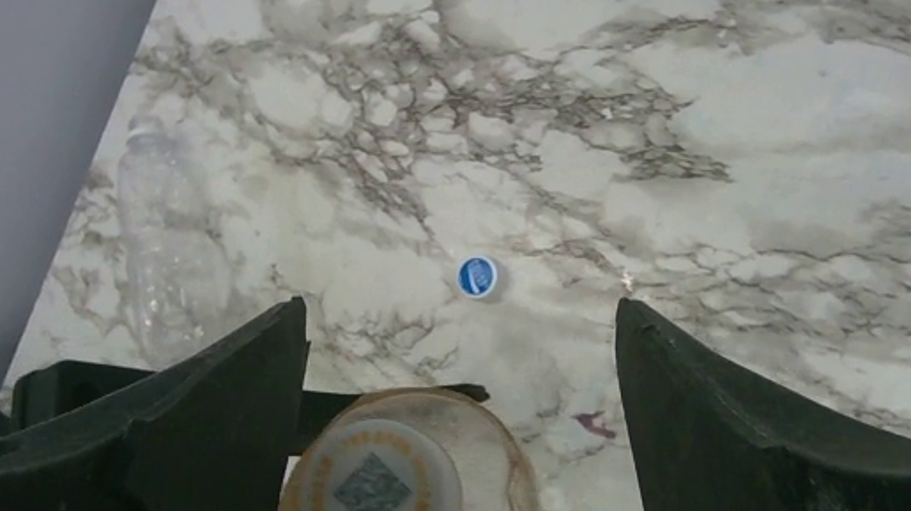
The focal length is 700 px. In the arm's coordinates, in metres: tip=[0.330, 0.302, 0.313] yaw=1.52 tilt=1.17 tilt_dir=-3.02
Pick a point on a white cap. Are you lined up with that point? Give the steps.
White cap: pixel (405, 504)
Spot straight below the gripper: (668, 381)
Offset right in the image ≈ -0.008 m
Offset up in the image ≈ -0.036 m
Image right, in the arm's axes = (cos(yaw), sin(yaw)) = (cos(1.52), sin(1.52)) = (0.051, 0.999)
Image up, in the arm's axes = (-sin(yaw), cos(yaw)) = (-0.999, 0.051)
Move = offset right × image right + offset up × image up = -0.008 × (0.051, 0.999) + (-0.036) × (-0.999, 0.051) = (0.036, -0.010) m
New position = tip + move = (0.330, 0.302) + (0.036, -0.010) = (0.366, 0.292) m
Distance to move = √(0.036² + (-0.010)²) = 0.037 m
Lined up (within 0.02 m)? 0.037 ≥ 0.02, so no
